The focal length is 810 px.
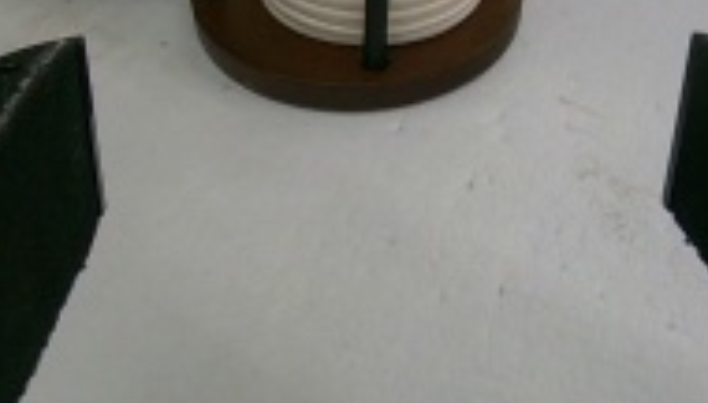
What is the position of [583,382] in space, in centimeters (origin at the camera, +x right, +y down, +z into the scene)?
(4.8, 3.7, 17.5)

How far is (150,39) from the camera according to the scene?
25.6 cm

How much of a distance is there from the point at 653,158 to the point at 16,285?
17.5 centimetres

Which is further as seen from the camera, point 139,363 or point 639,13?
point 639,13

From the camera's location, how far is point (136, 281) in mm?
195

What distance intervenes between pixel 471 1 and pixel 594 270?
0.294 ft

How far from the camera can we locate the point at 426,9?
0.226 metres

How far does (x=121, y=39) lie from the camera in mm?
256

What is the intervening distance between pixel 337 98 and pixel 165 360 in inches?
3.43

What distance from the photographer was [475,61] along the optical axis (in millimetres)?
232

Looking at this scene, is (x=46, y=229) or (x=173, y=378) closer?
(x=46, y=229)

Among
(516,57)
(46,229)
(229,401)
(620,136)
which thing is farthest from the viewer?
(516,57)

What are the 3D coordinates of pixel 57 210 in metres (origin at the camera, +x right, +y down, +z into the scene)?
(-0.035, 0.001, 0.096)

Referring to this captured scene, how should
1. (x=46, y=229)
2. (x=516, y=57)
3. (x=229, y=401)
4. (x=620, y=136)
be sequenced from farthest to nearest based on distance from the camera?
(x=516, y=57)
(x=620, y=136)
(x=229, y=401)
(x=46, y=229)

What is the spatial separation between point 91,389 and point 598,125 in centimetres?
14.6

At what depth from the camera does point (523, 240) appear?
0.199 m

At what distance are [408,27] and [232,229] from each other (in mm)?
76

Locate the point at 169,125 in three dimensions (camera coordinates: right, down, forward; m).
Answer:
(-0.053, -0.022, 0.230)

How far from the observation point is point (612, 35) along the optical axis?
0.251 metres

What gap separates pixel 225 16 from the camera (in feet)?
0.803

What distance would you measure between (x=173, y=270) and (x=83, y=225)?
0.092m

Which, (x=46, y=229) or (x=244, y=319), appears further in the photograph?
(x=244, y=319)

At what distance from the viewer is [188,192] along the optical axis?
21.2cm
